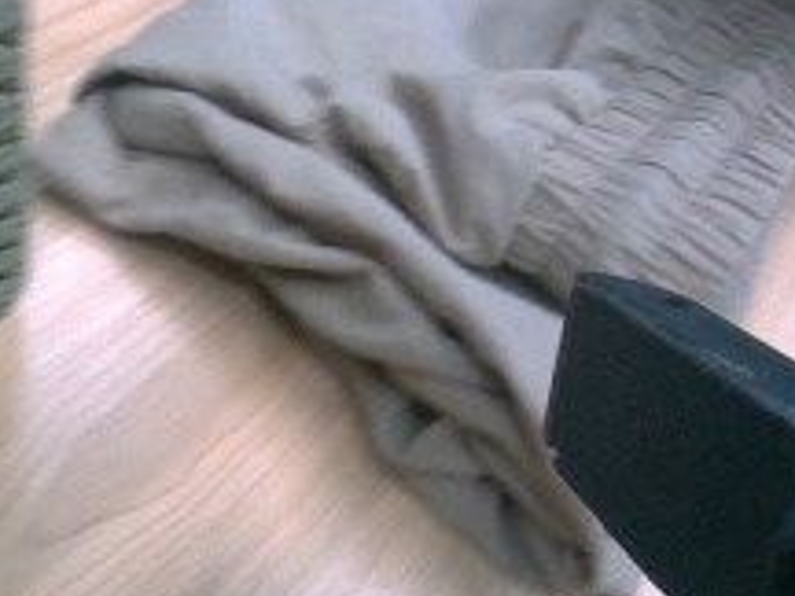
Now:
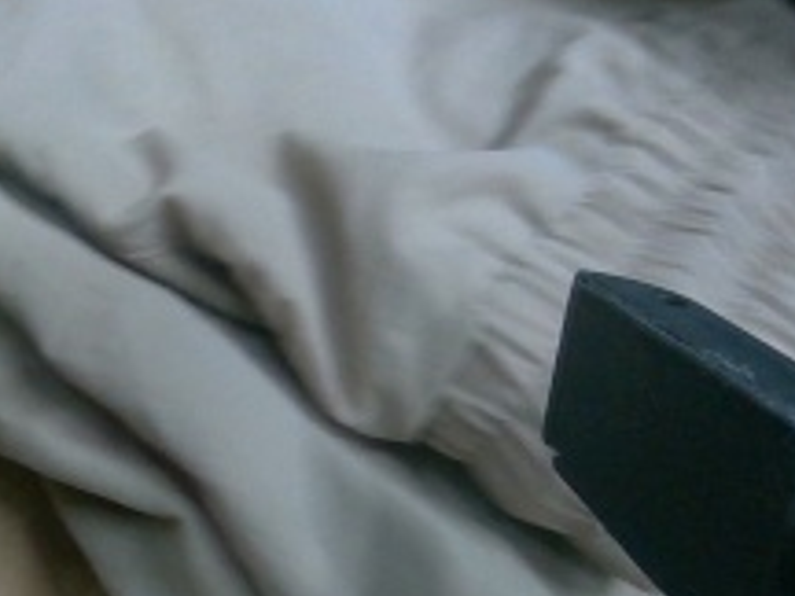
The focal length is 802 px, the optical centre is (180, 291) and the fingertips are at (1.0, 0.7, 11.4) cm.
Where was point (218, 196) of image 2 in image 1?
[361, 106]
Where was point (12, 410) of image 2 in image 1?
[255, 232]
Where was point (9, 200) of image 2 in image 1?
[232, 117]
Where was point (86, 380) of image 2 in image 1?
[300, 207]
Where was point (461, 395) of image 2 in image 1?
[531, 220]
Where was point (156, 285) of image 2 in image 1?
[329, 160]
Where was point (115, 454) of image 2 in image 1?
[320, 251]
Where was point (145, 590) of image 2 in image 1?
[345, 323]
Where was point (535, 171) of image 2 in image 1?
[572, 82]
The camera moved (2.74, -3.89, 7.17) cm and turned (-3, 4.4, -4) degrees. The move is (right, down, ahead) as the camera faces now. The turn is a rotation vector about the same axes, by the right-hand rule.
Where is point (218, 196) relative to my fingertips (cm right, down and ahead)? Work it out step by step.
In image 1: (361, 106)
Lens distortion: small
With the camera's turn undone = (361, 106) rotated by (3, -4.4, 4) degrees = (313, 75)
Parallax in y = 75 − 196 = -121 px
Pixels from centre = 75 − 291 = -216 px
Depth = (focal length × move down − pixels from centre × move ahead) ÷ parallax = (802 × (-3.89) − (-216) × 7.17) ÷ (-121) = (-3119.78 − (-1548.72)) ÷ (-121) = -1571.06 ÷ (-121) = 13.0 cm
Right of the camera = (x − centre x) × depth ÷ focal length = (218 − 180) × 13.0 ÷ 802 = 0.6 cm
Down from the camera = (y − centre y) × depth ÷ focal length = (196 − 291) × 13.0 ÷ 802 = -1.5 cm
Offset = (right, down, depth) − fingertips = (0.6, -1.5, 13.0) − (1.0, 0.7, 11.4) = (-0.4, -2.2, 1.6) cm
If I closed now, would that point be between the fingertips? no
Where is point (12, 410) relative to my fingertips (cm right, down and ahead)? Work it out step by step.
In image 1: (255, 232)
Lens distortion: small
With the camera's turn undone = (255, 232) rotated by (3, -4.4, 4) degrees = (199, 193)
Parallax in y = 193 − 410 = -217 px
Pixels from centre = 193 − 291 = -98 px
Depth = (focal length × move down − pixels from centre × move ahead) ÷ parallax = (802 × (-3.89) − (-98) × 7.17) ÷ (-217) = (-3119.78 − (-702.66)) ÷ (-217) = -2417.12 ÷ (-217) = 11.1 cm
Right of the camera = (x − centre x) × depth ÷ focal length = (12 − 180) × 11.1 ÷ 802 = -2.3 cm
Down from the camera = (y − centre y) × depth ÷ focal length = (410 − 291) × 11.1 ÷ 802 = 1.6 cm
Offset = (right, down, depth) − fingertips = (-2.3, 1.6, 11.1) − (1.0, 0.7, 11.4) = (-3.3, 0.9, -0.3) cm
If I closed now, would that point be between the fingertips? maybe
